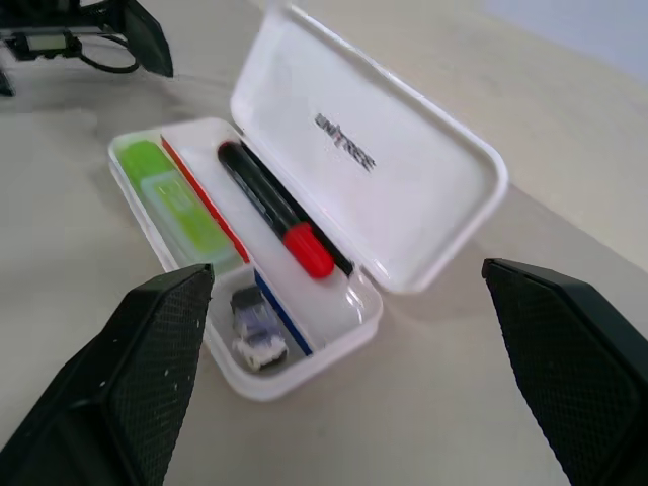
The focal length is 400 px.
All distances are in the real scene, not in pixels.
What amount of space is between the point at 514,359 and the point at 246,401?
12.8cm

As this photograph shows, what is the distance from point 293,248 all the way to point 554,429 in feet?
0.56

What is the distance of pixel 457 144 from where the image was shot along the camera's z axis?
184mm

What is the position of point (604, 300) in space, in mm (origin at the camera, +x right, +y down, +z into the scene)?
(50, 10, 70)

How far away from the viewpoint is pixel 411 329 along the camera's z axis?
218 mm

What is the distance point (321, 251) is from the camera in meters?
0.23

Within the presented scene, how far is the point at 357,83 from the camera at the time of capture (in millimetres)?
218

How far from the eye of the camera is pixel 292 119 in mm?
257

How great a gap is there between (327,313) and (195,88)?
9.15 inches

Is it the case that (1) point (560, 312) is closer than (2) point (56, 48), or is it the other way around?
(1) point (560, 312)

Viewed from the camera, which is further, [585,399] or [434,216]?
[434,216]

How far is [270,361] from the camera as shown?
0.618 ft

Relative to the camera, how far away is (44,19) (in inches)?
9.64

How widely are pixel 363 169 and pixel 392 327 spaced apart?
0.09 metres

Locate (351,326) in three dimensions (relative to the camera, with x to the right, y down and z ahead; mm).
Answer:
(18, 45, 212)

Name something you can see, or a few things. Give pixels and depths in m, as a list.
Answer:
- red marker [274, 209]: 0.241 m
- green highlighter [174, 198]: 0.232 m

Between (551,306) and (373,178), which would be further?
(373,178)

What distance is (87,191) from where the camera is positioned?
0.808 ft
